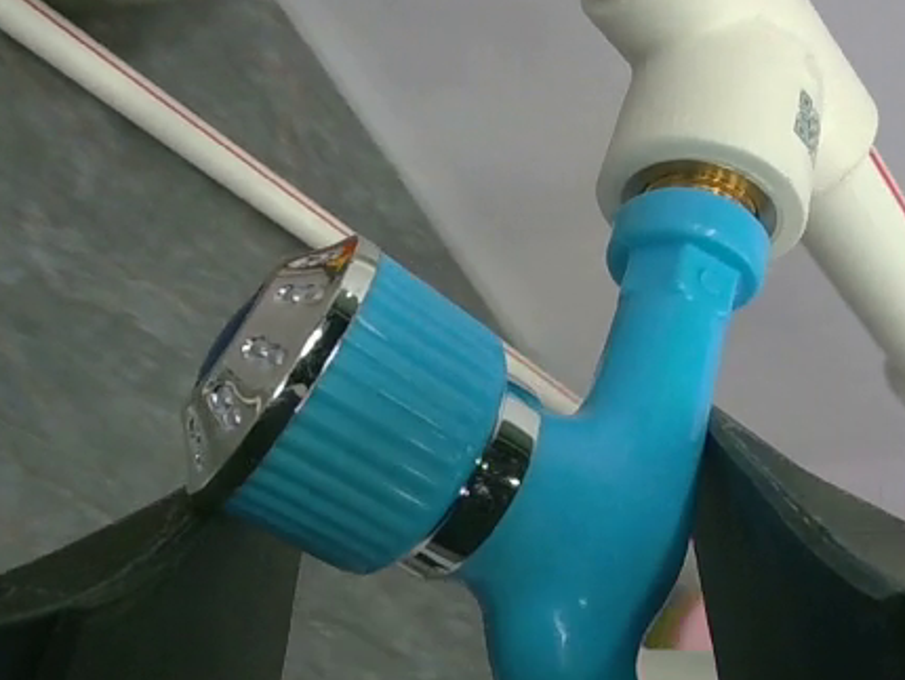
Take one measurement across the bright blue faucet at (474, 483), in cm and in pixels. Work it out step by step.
Physical size ~ 6.9 cm
Endpoints: (190, 450), (693, 510)
Apparent size = sqrt((693 - 190)**2 + (510 - 450)**2) = 507 px
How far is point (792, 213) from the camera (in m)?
0.14
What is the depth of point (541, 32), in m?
0.57
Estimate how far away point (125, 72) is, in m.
0.46
